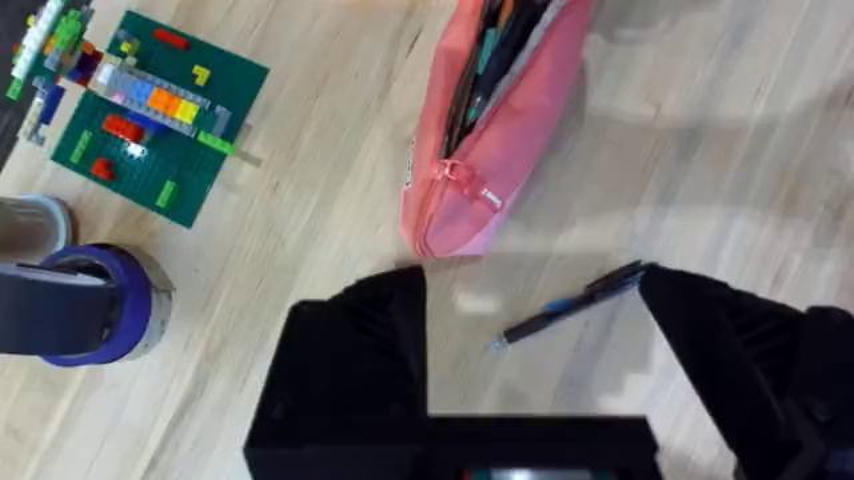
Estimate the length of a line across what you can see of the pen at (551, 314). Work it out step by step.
Real size ≈ 13.6 cm
Edge pixels: (489, 346), (648, 266)
Apparent size = √((648 − 489)² + (346 − 266)²) = 178 px
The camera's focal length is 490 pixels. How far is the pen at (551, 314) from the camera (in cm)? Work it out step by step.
Distance from the camera = focal length × real size / apparent size = 490 × 13.6 / 178 = 37.4 cm
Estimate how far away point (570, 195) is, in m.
0.394
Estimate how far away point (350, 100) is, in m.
0.427
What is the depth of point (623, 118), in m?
0.395
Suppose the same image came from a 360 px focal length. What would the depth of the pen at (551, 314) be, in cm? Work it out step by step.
Distance from the camera = focal length × real size / apparent size = 360 × 13.6 / 178 = 27.5 cm
